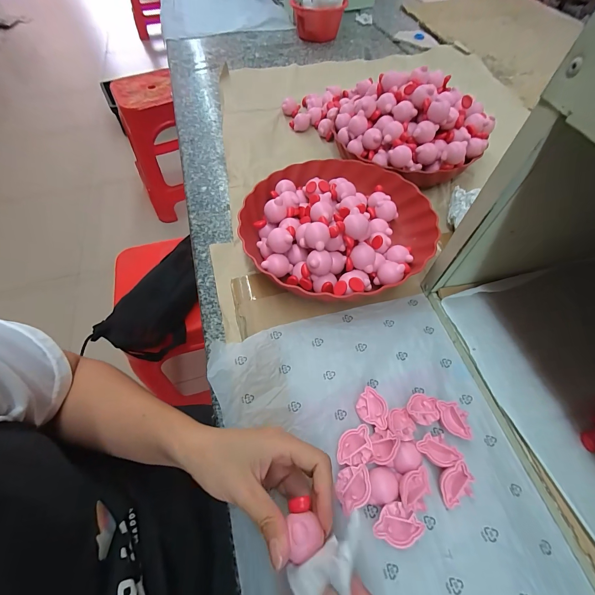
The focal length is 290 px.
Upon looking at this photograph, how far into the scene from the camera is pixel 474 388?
29.6 cm

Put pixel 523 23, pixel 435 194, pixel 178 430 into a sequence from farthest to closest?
pixel 523 23
pixel 435 194
pixel 178 430

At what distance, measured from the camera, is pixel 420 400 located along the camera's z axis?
0.930ft

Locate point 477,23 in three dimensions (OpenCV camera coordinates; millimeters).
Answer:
(632, -960, 1028)

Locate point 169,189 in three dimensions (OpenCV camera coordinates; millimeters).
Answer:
(-617, -523, 1413)

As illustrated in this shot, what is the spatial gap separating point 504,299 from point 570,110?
8.15 inches

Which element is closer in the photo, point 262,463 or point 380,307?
point 262,463

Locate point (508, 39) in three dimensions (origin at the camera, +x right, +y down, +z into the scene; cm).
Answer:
(75.3, -91.9, 104.5)

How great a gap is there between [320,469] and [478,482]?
150 millimetres

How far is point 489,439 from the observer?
26.8 centimetres

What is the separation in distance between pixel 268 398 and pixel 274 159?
1.317ft

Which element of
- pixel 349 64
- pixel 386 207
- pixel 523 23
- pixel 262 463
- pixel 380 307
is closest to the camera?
pixel 262 463

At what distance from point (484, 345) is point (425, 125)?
320 mm

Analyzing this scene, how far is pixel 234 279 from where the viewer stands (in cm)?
37.1

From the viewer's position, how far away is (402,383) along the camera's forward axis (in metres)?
0.299

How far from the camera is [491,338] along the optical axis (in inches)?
12.30

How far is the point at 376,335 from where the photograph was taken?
321mm

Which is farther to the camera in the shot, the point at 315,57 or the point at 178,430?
the point at 315,57

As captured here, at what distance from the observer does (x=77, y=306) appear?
1368 mm

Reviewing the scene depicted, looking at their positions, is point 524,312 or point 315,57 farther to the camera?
point 315,57

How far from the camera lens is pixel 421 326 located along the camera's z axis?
1.090ft

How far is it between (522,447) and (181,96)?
0.837 m

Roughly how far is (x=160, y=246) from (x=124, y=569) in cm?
64.3
